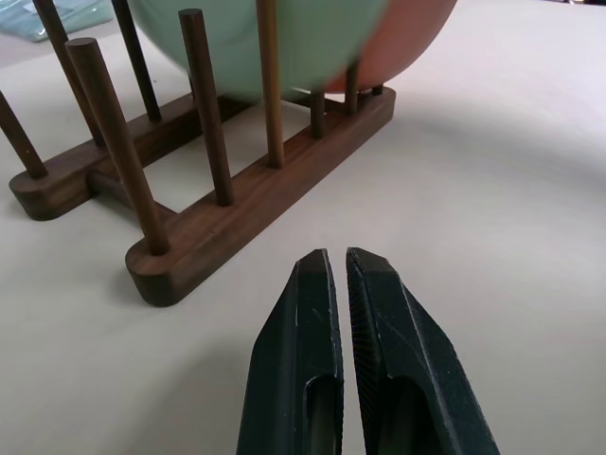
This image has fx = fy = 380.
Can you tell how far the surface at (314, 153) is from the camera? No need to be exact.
20cm
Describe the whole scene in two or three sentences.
A dark wooden rack with upright pegs stands on a pale surface, with a light green and a reddish rounded dish resting in it. Two dark gripper fingers reach in from the bottom of the view, with nothing visible between them. Something bluish and shiny, like clear plastic, lies in the top left corner.
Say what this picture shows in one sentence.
A dark gripper points toward a brown wooden rack holding a pale green and a reddish rounded dish on a light-coloured surface.
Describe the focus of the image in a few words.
Slightly soft, with some blur
